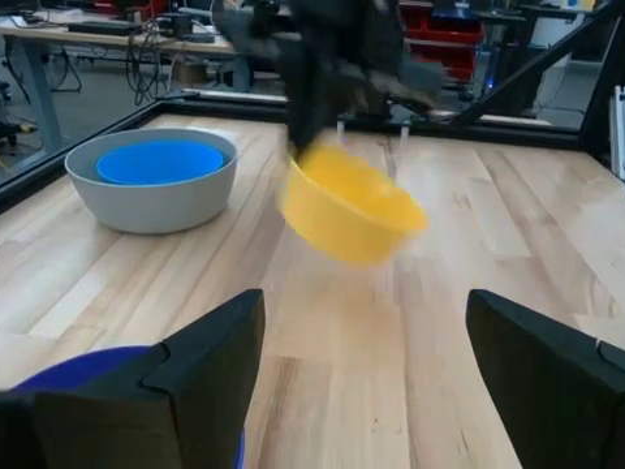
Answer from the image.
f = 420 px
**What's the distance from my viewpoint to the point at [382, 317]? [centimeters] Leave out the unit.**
32.1

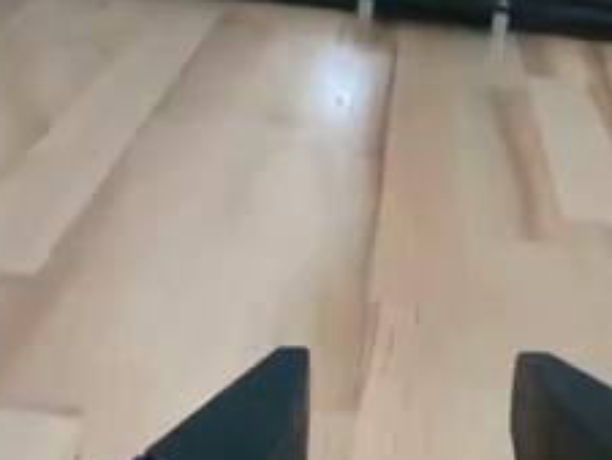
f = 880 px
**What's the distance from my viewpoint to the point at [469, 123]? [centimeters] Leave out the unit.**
54.1

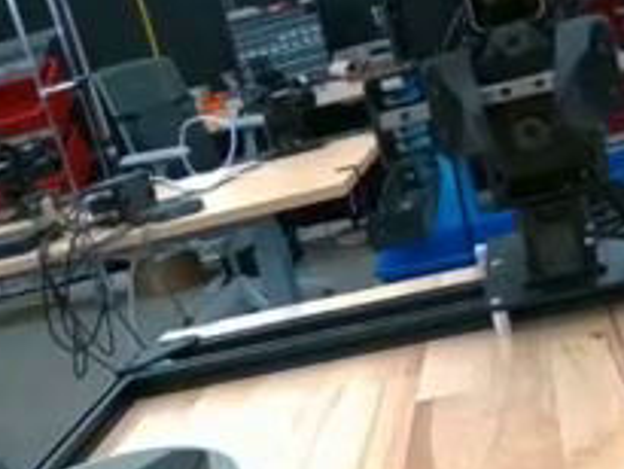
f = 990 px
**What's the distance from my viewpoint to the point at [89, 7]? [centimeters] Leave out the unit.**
439.6

